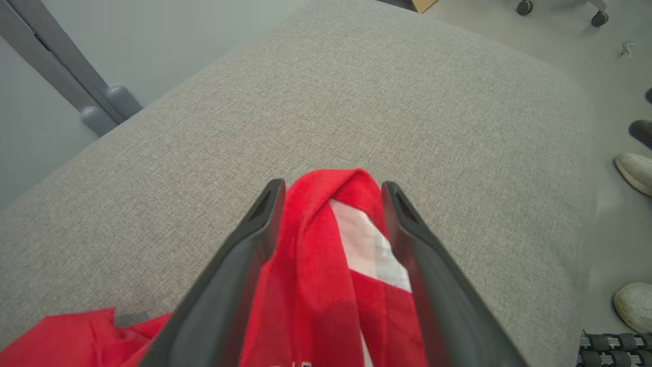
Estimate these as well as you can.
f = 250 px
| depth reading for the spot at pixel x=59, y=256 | 6.3 in |
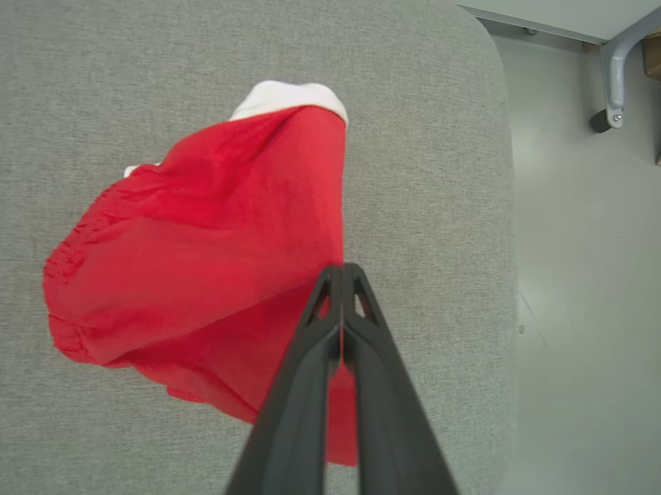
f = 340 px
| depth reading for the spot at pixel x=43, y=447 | 7.3 in |
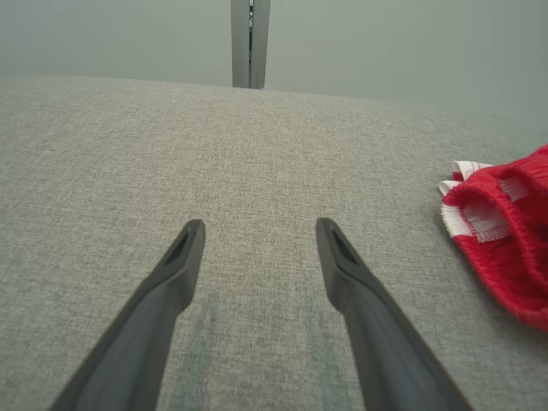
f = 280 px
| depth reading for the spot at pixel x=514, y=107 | 24.6 in |
